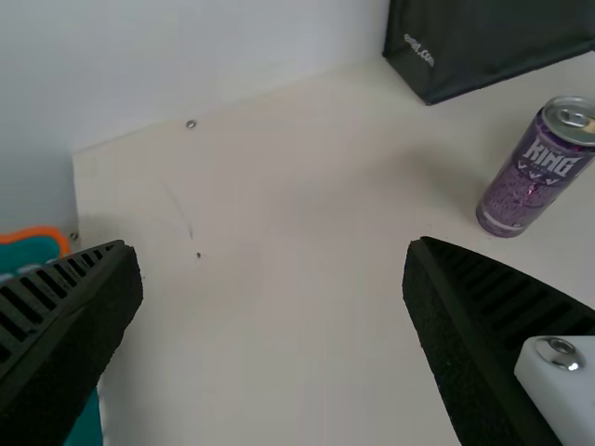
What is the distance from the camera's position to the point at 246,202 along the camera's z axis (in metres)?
0.44

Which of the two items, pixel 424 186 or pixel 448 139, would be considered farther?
pixel 448 139

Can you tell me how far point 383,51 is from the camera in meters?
0.55

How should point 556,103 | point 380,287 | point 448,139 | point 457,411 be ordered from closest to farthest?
point 457,411 → point 556,103 → point 380,287 → point 448,139

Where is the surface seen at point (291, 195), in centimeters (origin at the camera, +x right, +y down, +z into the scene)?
(-0.7, -2.6, 44.1)

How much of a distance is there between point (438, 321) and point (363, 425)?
10.80 inches

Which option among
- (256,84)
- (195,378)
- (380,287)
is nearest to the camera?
(195,378)

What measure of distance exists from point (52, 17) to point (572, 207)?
0.59m

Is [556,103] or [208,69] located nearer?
[556,103]

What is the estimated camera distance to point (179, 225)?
1.412ft

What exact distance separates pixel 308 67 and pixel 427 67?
0.17 m

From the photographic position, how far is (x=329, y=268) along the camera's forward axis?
1.280 feet

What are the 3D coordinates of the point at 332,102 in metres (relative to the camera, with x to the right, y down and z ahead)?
(0.049, -0.163, 0.514)

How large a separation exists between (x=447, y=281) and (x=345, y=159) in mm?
381

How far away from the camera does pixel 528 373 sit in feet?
0.21

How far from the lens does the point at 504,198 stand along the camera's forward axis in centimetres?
35.3

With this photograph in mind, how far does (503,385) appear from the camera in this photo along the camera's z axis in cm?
6.5

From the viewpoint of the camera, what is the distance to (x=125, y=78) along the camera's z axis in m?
0.44

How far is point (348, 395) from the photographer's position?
32.8cm

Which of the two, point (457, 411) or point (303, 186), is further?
point (303, 186)

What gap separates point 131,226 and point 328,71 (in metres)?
0.36

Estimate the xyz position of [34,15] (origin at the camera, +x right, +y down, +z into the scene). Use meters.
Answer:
(-0.263, -0.202, 0.360)

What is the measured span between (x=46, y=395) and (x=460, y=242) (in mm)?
396
